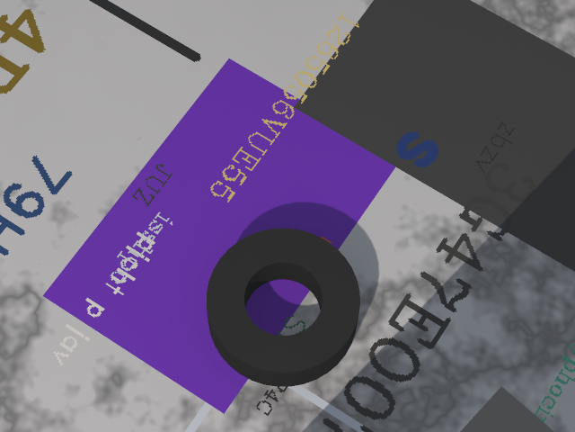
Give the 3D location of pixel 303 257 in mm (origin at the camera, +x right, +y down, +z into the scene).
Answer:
(7, 17, 561)

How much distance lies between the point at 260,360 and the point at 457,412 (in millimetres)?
84

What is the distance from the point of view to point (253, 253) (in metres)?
0.561

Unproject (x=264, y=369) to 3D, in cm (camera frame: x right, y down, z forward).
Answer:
(-0.9, 6.1, 54.0)

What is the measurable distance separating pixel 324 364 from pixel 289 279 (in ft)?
0.152

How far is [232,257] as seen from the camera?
1.837ft

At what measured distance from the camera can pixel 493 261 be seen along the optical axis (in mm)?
582

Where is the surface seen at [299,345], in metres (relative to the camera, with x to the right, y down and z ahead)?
(0.005, 0.052, 0.545)

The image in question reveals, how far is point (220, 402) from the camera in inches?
21.82

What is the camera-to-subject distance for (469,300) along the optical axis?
0.575 m

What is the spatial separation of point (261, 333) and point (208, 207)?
71mm

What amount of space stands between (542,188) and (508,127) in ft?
0.108

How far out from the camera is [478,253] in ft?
1.915

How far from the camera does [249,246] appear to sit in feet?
1.845

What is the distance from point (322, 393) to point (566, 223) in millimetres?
132

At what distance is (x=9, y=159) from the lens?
1.962ft

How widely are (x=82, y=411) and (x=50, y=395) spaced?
1.5cm

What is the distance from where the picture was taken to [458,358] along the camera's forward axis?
564mm
